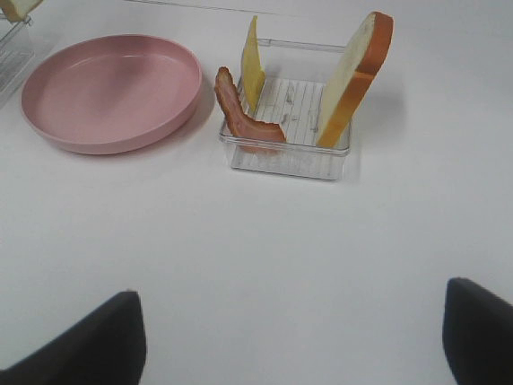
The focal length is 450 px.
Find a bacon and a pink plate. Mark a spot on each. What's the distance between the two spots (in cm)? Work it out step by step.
Bacon: pixel (242, 125), depth: about 46.5 cm
Pink plate: pixel (110, 94), depth: about 55.0 cm
Difference across the image: about 17.6 cm
Depth difference = 55.0 - 46.5 = 8.5 cm
Distance = sqrt(difference across the image^2 + depth difference^2) = sqrt(17.6^2 + 8.5^2) = 19.5 cm
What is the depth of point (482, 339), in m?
0.100
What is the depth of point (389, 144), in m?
0.512
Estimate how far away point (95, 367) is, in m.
0.092
